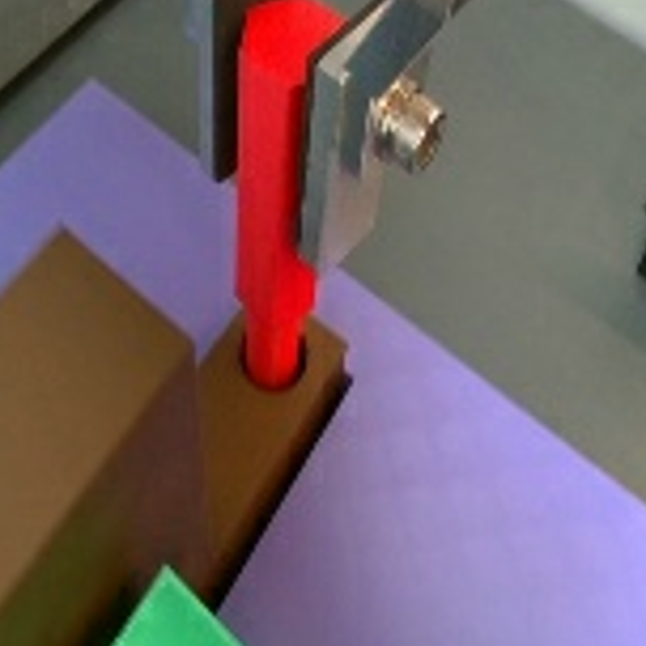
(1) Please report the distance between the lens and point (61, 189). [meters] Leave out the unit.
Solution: 0.216
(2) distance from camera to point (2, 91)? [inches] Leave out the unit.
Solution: 12.2
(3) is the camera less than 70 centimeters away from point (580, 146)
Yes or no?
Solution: yes
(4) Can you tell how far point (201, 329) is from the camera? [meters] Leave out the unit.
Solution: 0.197
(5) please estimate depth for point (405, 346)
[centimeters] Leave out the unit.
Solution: 20.2
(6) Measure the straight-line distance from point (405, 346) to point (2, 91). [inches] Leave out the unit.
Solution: 9.1
